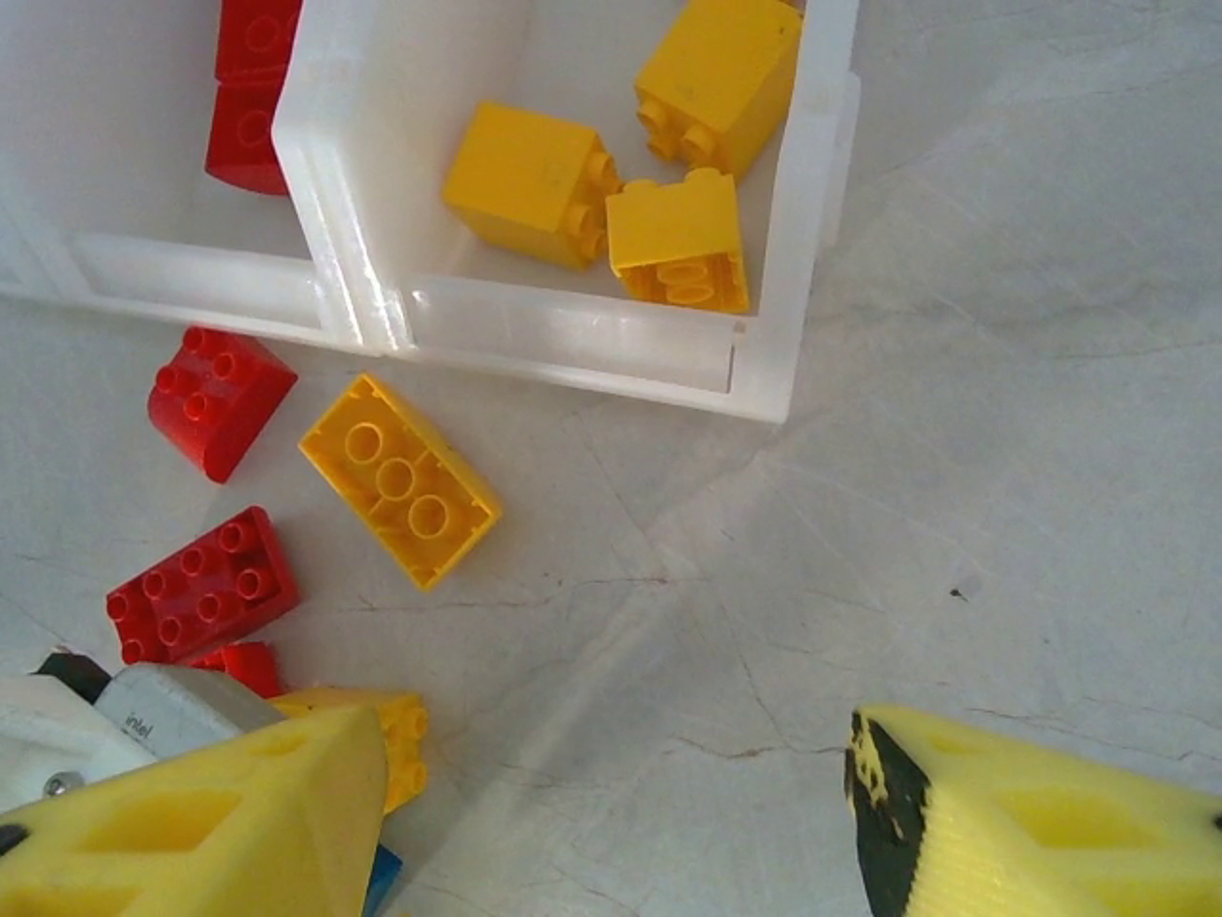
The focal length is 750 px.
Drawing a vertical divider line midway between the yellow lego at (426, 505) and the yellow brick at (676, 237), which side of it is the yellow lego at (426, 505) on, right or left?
Left.
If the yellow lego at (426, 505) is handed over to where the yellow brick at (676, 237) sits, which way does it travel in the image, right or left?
Right.
